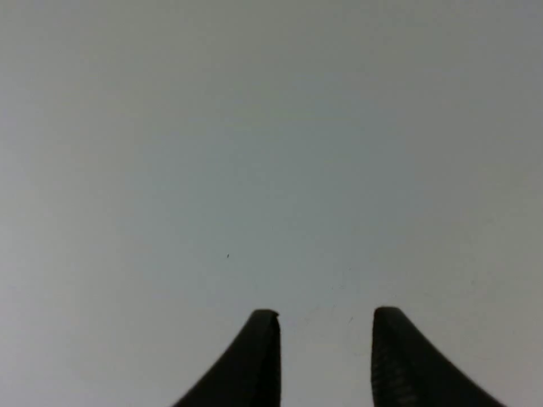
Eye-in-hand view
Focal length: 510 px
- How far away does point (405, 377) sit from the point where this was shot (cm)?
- 8.4 centimetres
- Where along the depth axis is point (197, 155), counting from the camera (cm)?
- 58.1 centimetres
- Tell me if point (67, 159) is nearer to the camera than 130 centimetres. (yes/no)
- Yes
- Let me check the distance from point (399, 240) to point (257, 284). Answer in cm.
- 17.3 centimetres
